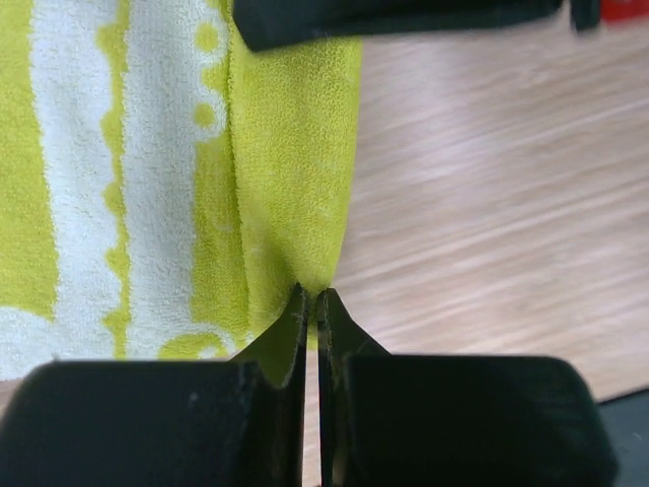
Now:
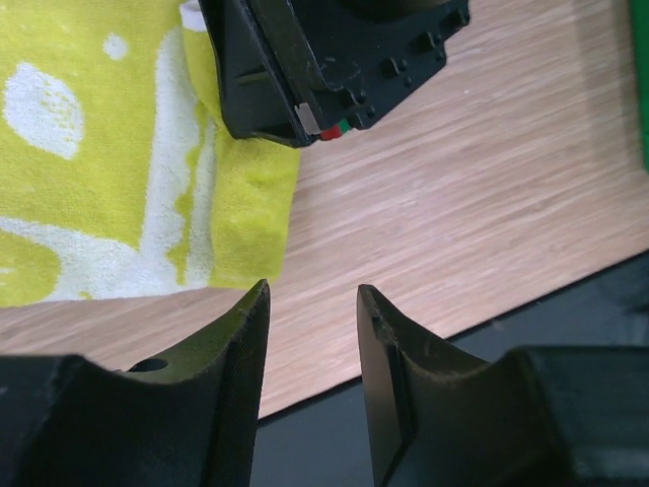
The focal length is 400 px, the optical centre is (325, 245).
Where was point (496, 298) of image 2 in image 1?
[620, 379]
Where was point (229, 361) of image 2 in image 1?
on the gripper
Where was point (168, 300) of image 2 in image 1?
hidden
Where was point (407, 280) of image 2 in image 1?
hidden
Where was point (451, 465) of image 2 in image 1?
on the gripper
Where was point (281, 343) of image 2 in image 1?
hidden
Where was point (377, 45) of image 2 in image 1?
moved
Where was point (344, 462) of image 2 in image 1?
out of view
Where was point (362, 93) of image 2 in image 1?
moved
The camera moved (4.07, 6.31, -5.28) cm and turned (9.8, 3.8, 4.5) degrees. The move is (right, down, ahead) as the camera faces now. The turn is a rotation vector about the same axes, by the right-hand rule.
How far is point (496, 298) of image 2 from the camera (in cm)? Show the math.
Same point in image 1: (620, 379)
Lens distortion: small
Without the rotation = (620, 379) rotated by (-9.8, -3.8, -4.5) degrees = (612, 428)
Disparity in y = 428 - 298 = 130 px
Pixels from centre = 428 - 245 = 183 px
Depth = (focal length × move down - pixels from centre × move ahead) / disparity = (400 × 6.31 - 183 × (-5.28)) / 130 = (2524 - (-966.24)) / 130 = 3490.24 / 130 = 26.8 cm
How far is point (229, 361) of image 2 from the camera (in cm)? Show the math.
Same point in image 1: it moves with the camera, so can't triangulate
Depth by eye ≈ 8.2 cm
